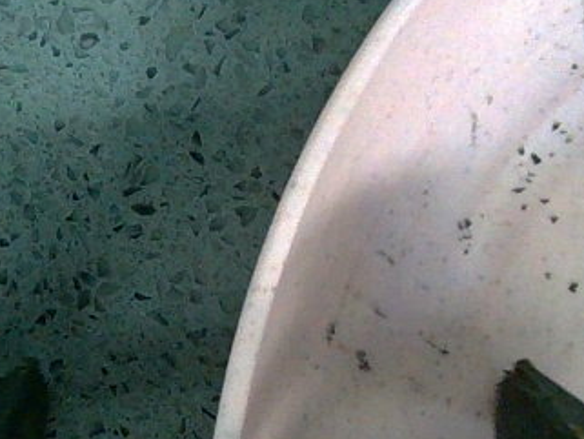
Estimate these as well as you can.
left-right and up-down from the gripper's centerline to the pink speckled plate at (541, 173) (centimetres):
right by 4.2, up by 2.3
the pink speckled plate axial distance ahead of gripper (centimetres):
2.2
